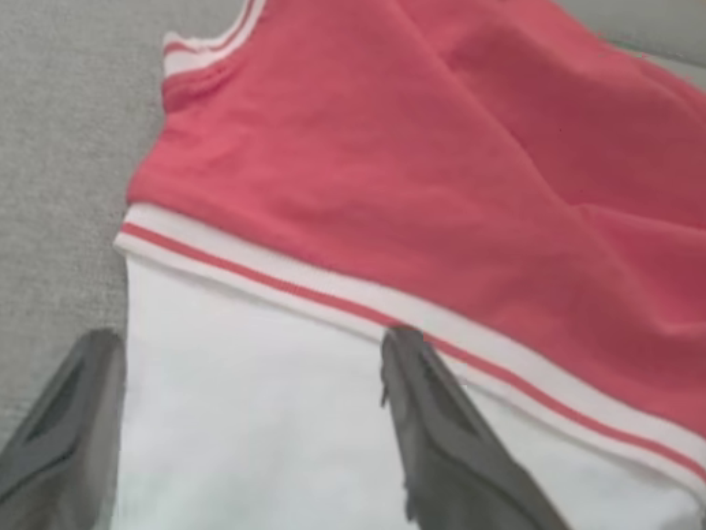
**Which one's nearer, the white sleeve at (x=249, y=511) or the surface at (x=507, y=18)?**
the white sleeve at (x=249, y=511)

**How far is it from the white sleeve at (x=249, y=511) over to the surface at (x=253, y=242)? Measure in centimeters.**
approximately 7.9 cm

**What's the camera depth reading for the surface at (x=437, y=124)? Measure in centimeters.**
approximately 19.9 cm

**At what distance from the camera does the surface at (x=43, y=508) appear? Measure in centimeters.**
approximately 6.8 cm

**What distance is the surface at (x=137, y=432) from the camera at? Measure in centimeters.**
approximately 14.2 cm

